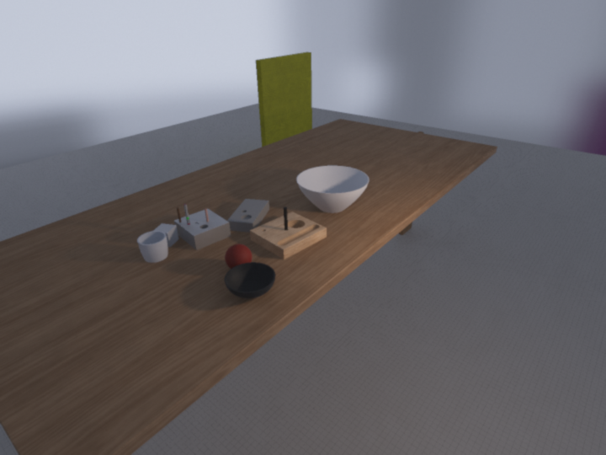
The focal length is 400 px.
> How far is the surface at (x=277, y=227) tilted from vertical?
90°.
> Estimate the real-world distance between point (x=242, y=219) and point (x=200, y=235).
0.142 m.
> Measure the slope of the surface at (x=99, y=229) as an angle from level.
0°.
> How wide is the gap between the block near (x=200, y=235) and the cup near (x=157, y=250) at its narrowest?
0.059 m.
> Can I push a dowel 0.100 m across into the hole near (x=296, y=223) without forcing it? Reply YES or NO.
NO.
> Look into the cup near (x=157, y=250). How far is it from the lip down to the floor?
0.055 m.
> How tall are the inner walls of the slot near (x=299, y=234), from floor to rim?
0.011 m.
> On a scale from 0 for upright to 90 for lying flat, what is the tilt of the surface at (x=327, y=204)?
37°.
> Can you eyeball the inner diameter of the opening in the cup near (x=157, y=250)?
0.064 m.
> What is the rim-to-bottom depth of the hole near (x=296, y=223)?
0.024 m.
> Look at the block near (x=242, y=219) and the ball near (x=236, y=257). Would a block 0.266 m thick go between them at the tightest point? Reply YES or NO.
NO.
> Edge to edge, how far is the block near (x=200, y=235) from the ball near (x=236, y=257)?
0.120 m.
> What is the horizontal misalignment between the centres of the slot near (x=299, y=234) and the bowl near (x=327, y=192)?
0.248 m.
